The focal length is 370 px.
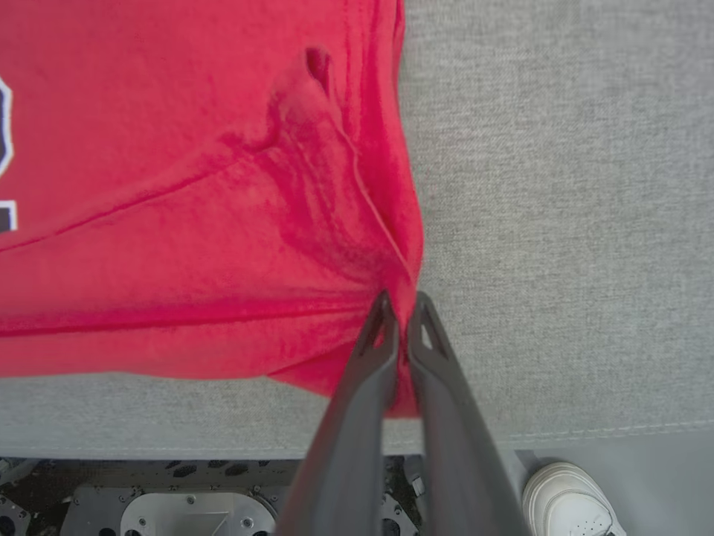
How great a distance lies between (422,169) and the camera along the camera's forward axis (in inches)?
4.89

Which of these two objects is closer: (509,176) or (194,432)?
(509,176)

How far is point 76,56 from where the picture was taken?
0.13 metres

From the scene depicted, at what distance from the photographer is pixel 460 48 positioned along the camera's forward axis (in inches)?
4.64

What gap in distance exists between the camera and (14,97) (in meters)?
0.13

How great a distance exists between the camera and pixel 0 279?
0.456 ft

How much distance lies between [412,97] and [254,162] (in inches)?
2.26

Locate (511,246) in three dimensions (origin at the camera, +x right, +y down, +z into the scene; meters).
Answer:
(0.054, -0.008, 0.124)

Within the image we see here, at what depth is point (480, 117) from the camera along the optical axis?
0.12 m

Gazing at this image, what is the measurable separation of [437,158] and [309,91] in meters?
0.05

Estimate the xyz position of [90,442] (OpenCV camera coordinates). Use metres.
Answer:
(-0.112, 0.073, 0.158)

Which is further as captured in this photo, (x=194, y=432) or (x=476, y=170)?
(x=194, y=432)

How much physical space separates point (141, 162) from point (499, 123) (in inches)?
4.85

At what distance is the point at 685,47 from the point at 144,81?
18.4cm

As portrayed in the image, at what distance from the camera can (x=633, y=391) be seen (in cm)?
12.5

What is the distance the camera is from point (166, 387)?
0.498 ft

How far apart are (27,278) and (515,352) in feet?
0.59

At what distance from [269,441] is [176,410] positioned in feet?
0.13

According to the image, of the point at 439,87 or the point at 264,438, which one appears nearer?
the point at 439,87

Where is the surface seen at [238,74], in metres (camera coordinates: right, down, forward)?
(-0.039, -0.064, 0.123)

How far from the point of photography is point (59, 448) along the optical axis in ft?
0.53
